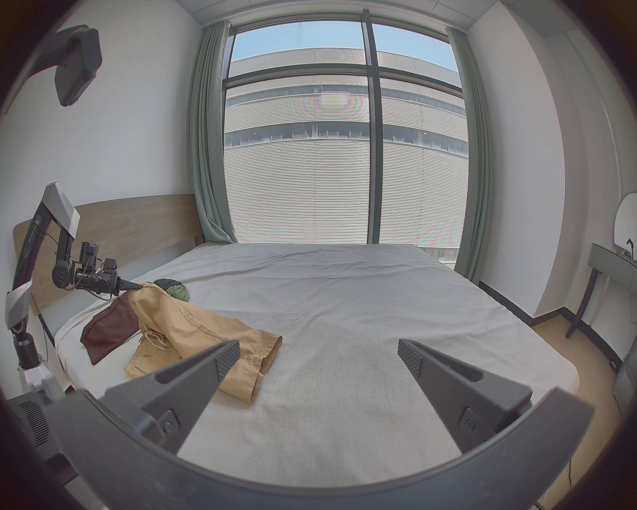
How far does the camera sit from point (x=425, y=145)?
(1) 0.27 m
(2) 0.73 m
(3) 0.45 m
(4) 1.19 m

4

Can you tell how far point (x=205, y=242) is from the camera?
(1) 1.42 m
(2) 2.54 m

1

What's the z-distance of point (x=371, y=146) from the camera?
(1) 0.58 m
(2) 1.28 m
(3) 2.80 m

2

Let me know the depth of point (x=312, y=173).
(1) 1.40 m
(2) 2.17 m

1

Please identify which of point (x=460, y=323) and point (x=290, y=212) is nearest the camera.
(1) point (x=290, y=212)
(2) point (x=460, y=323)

2

